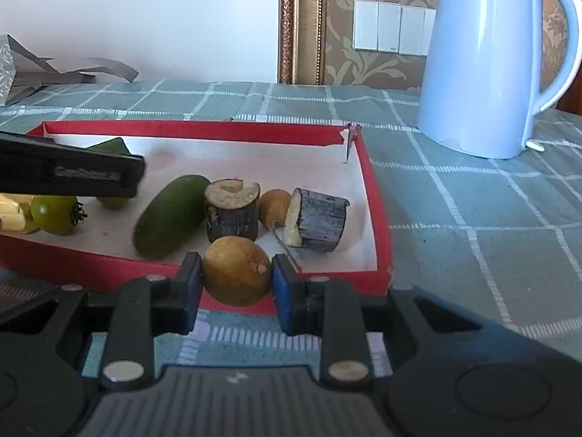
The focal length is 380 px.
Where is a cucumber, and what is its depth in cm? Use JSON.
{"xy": [175, 214], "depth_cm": 23.5}
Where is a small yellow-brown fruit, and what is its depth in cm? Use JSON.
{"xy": [235, 265], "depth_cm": 13.1}
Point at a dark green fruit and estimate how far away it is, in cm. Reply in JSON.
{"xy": [57, 214], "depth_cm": 23.8}
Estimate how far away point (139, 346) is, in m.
0.064
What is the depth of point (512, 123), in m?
0.349
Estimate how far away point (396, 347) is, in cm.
7.2
